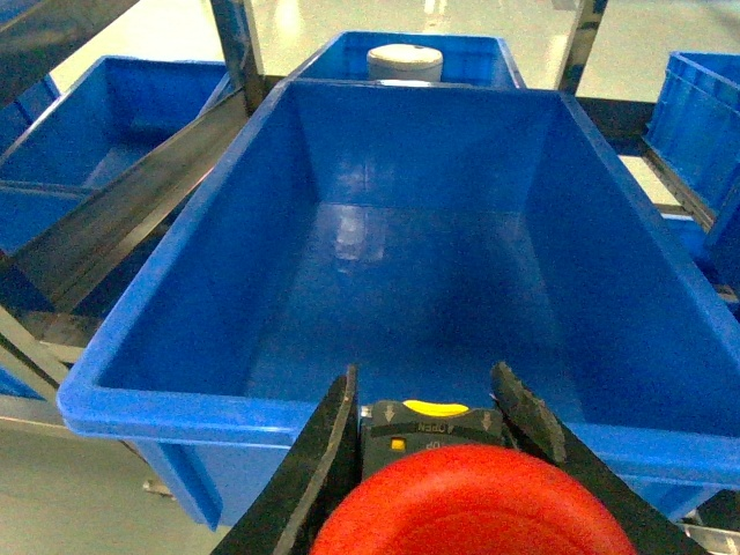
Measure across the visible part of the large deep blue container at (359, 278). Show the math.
Real size: about 35.6 cm
Opposite edges: (131, 283), (699, 272)
Apparent size = sqrt((699 - 131)^2 + (283 - 272)^2) = 568 px
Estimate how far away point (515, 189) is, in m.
0.633
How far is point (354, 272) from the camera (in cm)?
56.3
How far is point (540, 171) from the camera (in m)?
0.589
